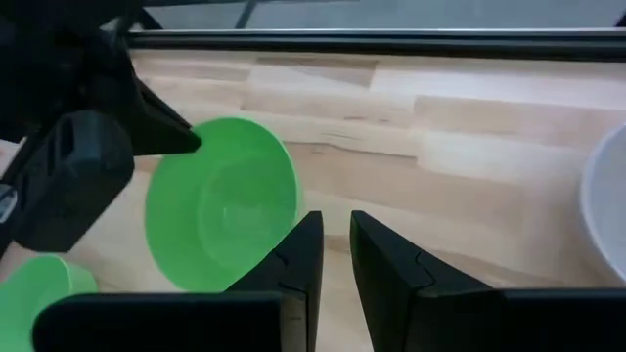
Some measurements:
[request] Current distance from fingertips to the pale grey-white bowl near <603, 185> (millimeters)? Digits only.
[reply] 213
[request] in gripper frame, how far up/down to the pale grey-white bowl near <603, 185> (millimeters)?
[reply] 27 down
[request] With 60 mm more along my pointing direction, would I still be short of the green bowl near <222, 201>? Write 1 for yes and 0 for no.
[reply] 1
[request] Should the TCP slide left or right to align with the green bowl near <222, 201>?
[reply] left
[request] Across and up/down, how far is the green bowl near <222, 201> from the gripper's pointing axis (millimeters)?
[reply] 84 left, 58 down
